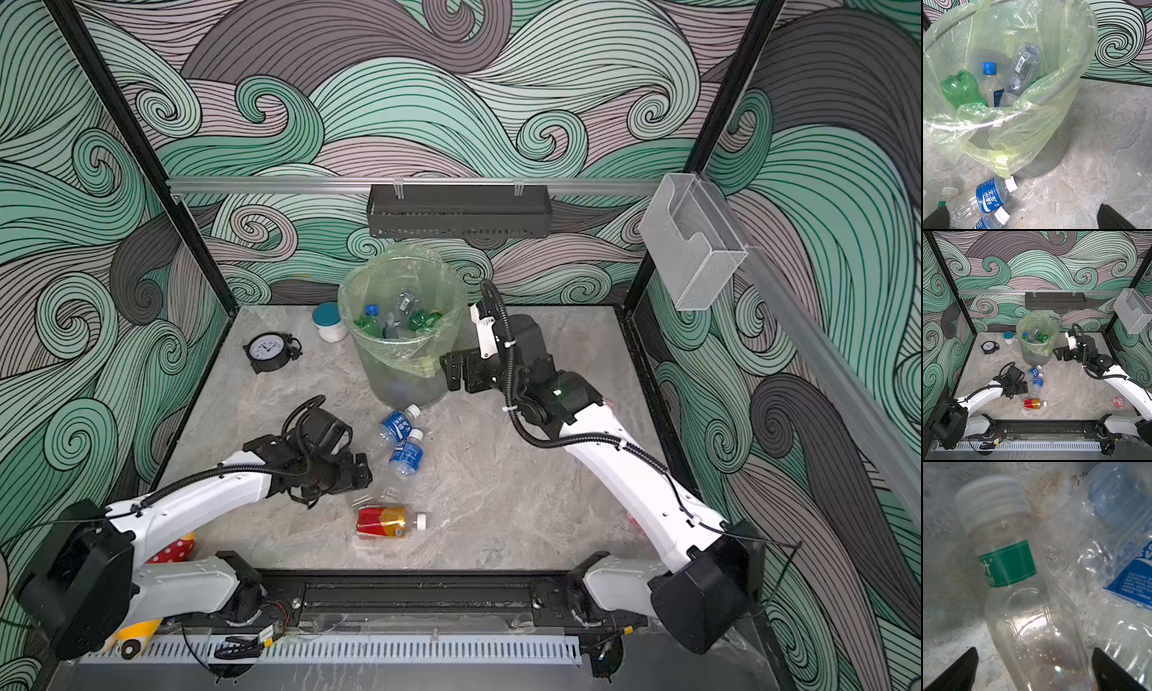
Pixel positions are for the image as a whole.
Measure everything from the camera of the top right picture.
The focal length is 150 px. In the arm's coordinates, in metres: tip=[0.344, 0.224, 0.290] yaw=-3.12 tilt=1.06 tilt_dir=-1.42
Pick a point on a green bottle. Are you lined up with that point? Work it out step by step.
Green bottle: pixel (961, 88)
Where the gripper would land if it went straight down: (1050, 227)
Error right in the picture ≈ -0.120 m
Error up in the picture ≈ 0.194 m
Picture right, in the arm's axes = (cos(yaw), sin(yaw)) = (cos(-3.12), sin(-3.12)) = (-1.000, -0.022)
Picture up, in the arm's axes = (-sin(yaw), cos(yaw)) = (0.022, -1.000)
Move = error right × picture right + error up × picture up = -0.120 × (-1.000, -0.022) + 0.194 × (0.022, -1.000) = (0.124, -0.191) m
New position = tip + move = (0.344, 0.224) + (0.124, -0.191) = (0.468, 0.033) m
Length of the move = √(0.124² + (-0.191)²) = 0.228 m
Lined up (within 0.02 m)? 0.228 ≥ 0.02, so no
